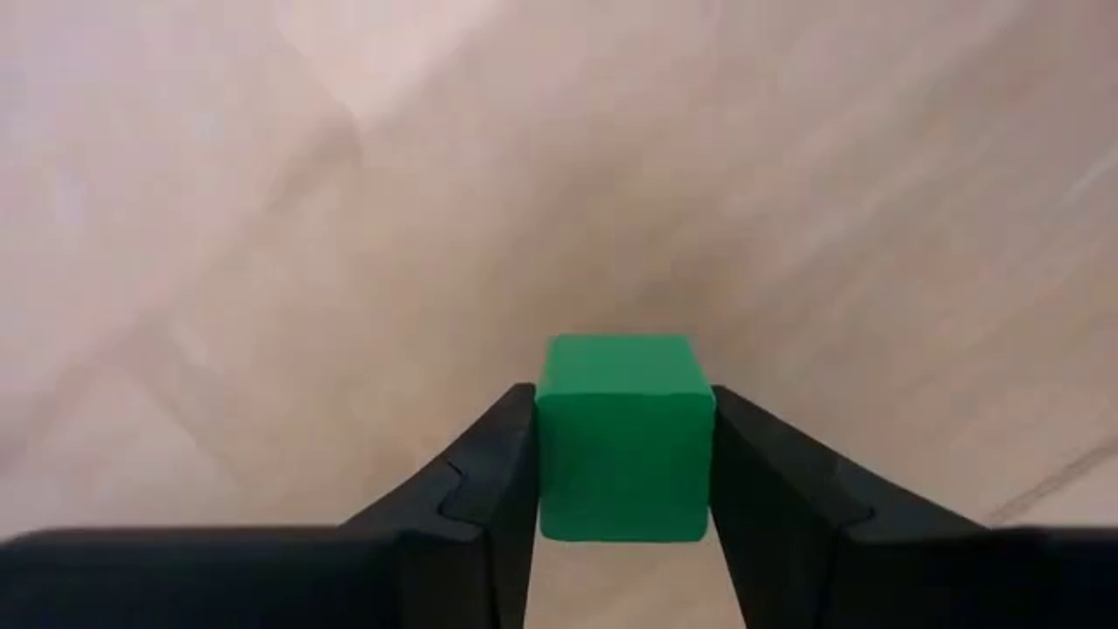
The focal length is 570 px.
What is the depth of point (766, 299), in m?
0.146
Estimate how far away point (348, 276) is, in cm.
14.1
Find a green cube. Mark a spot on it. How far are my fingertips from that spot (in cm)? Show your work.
Where the fingertips would meet: pixel (615, 419), depth: about 11.0 cm
Green cube: pixel (622, 393), depth: about 9.0 cm
Forward = object depth - fingertip depth = 9.0 - 11.0 = -2.0 cm
Right of the fingertips: about -0.1 cm
Down from the fingertips: about -0.7 cm
Straight-line distance = sqrt(forward^2 + right^2 + down^2) = sqrt((-2.0)^2 + (-0.1)^2 + (-0.7)^2) = 2.1 cm
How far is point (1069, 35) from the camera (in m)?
0.134
